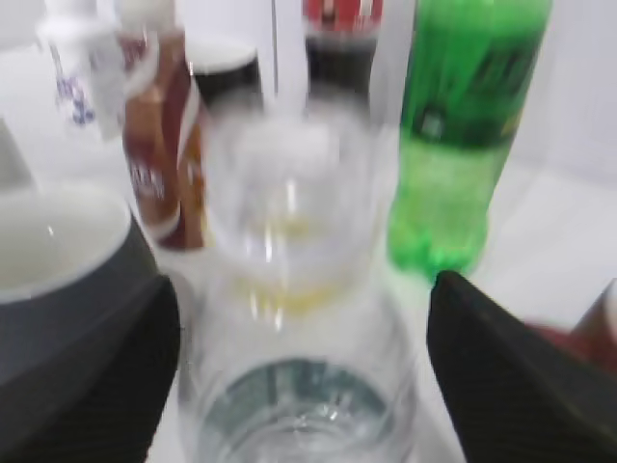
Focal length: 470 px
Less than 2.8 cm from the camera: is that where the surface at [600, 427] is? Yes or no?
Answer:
no
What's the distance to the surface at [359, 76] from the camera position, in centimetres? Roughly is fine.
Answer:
That's 38 cm.
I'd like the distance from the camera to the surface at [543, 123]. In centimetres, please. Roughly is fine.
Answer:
Somewhere near 39 cm.
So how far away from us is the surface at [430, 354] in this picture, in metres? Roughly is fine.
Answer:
0.12 m, roughly.
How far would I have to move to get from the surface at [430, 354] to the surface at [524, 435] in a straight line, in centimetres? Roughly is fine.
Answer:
Around 5 cm, point to point.
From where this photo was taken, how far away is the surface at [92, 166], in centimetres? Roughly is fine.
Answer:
That's 40 cm.
